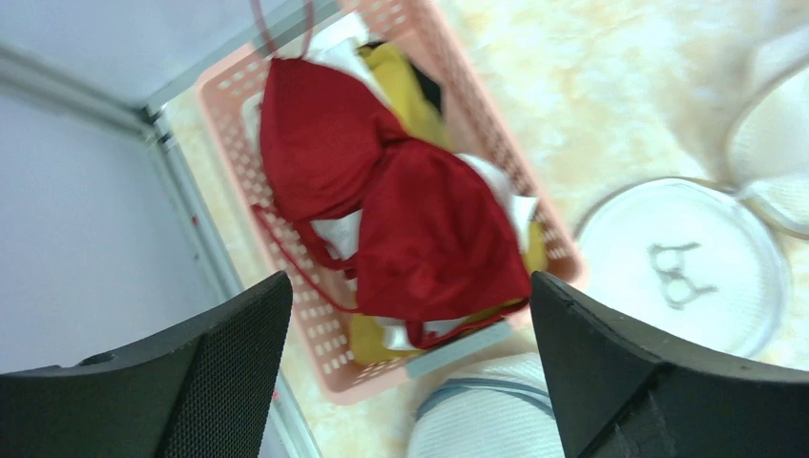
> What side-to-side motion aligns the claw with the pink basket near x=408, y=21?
0.1 inches to the left
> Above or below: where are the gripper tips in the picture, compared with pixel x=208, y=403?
above
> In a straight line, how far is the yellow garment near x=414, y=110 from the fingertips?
9.0 inches
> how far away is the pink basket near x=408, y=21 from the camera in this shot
15.2 inches
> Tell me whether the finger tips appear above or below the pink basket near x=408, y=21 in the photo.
below
